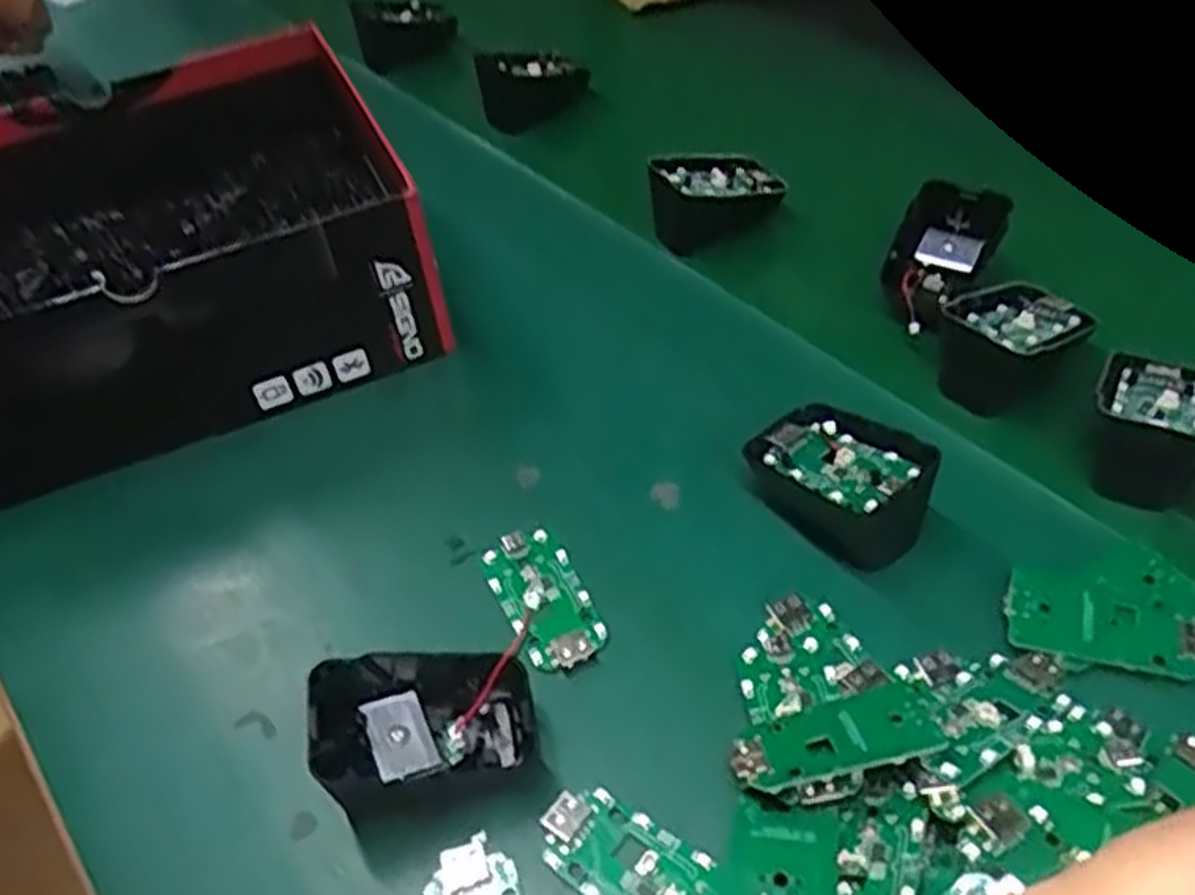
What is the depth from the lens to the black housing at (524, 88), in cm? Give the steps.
Edge pixels: (476, 77), (590, 77)
Physical size across the line of sight ≈ 7.4 cm
Size in the image = 590 − 476 = 114 px
Focal length ≈ 1000 px
Distance from the camera = focal length × physical size / size in the image = 1000 × 7.4 / 114 = 64.9 cm
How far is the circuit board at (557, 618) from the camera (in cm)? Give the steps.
Edge pixels: (509, 532), (580, 665)
Physical size across the line of sight ≈ 5.6 cm
Size in the image = √((580 − 509)² + (665 − 532)²) = 151 px
Distance from the camera = focal length × physical size / size in the image = 1000 × 5.6 / 151 = 37.1 cm
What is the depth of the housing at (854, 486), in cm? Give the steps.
Edge pixels: (742, 449), (927, 514)
Physical size across the line of sight ≈ 7.4 cm
Size in the image = √((927 − 742)² + (514 − 449)²) = 196 px
Distance from the camera = focal length × physical size / size in the image = 1000 × 7.4 / 196 = 37.8 cm
